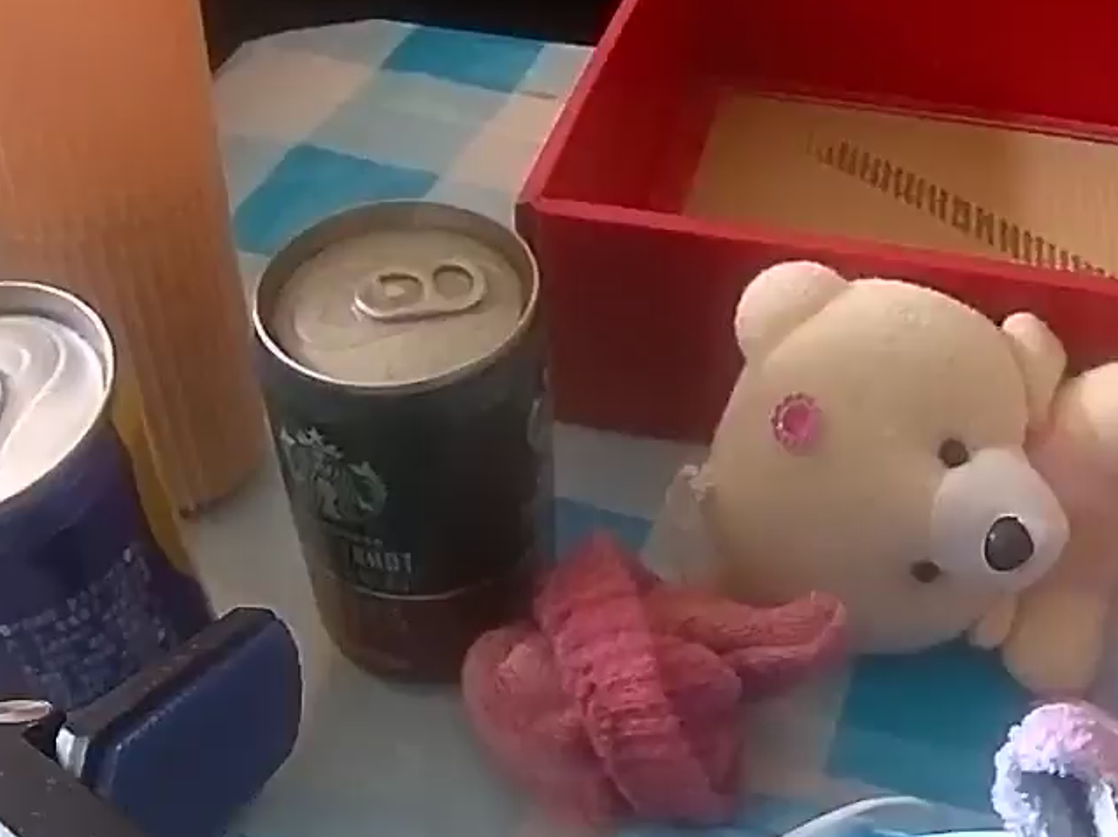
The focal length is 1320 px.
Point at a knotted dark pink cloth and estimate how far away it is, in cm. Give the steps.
Location: (629, 676)
Endpoints: (473, 644), (753, 728)
Apparent size = √((753 − 473)² + (728 − 644)²) = 292 px
Physical size ≈ 5.5 cm
Depth = focal length × physical size / apparent size = 1320 × 5.5 / 292 = 24.9 cm
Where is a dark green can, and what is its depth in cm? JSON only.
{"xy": [409, 429], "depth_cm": 21.9}
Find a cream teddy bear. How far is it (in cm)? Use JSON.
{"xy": [938, 458], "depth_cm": 26.0}
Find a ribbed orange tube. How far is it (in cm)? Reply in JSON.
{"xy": [67, 64], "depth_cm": 21.6}
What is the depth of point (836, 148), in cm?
43.3
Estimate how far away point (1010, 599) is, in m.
0.270
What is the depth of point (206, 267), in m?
0.264
